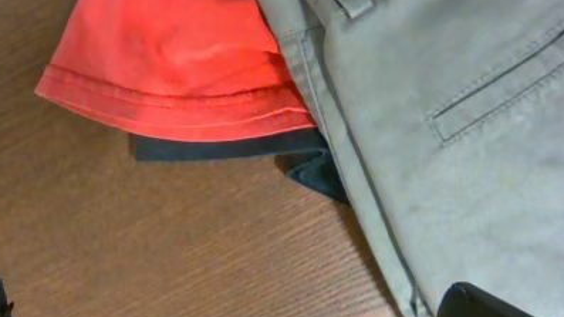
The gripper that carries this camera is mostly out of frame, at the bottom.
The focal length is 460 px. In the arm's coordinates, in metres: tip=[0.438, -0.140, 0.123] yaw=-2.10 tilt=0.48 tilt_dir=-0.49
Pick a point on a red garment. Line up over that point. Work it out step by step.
Red garment: pixel (168, 68)
Spot straight below the gripper: (229, 220)
Gap right in the image: about -0.030 m
Gap up in the image: about 0.073 m
Image right, in the arm's axes = (cos(yaw), sin(yaw)) = (cos(-2.10), sin(-2.10)) = (-0.505, -0.863)
Image up, in the arm's axes = (-sin(yaw), cos(yaw)) = (0.863, -0.505)
Move = gap right * image right + gap up * image up = -0.030 * (-0.505, -0.863) + 0.073 * (0.863, -0.505) = (0.078, -0.011) m
Goal = tip + move = (0.438, -0.140) + (0.078, -0.011) = (0.516, -0.151) m
Distance to move = sqrt(0.078^2 + (-0.011)^2) = 0.079 m
Lined up already (within 0.02 m)? 0.079 >= 0.02, so no
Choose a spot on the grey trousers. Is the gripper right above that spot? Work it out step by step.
Grey trousers: pixel (472, 2)
Spot straight below the gripper: (229, 220)
Gap right in the image: about 0.099 m
Gap up in the image: about 0.095 m
Image right, in the arm's axes = (cos(yaw), sin(yaw)) = (cos(-2.10), sin(-2.10)) = (-0.505, -0.863)
Image up, in the arm's axes = (-sin(yaw), cos(yaw)) = (0.863, -0.505)
Move = gap right * image right + gap up * image up = 0.099 * (-0.505, -0.863) + 0.095 * (0.863, -0.505) = (0.032, -0.133) m
Goal = tip + move = (0.438, -0.140) + (0.032, -0.133) = (0.470, -0.273) m
Distance to move = sqrt(0.032^2 + (-0.133)^2) = 0.137 m
Lined up (within 0.02 m)? 0.137 >= 0.02, so no
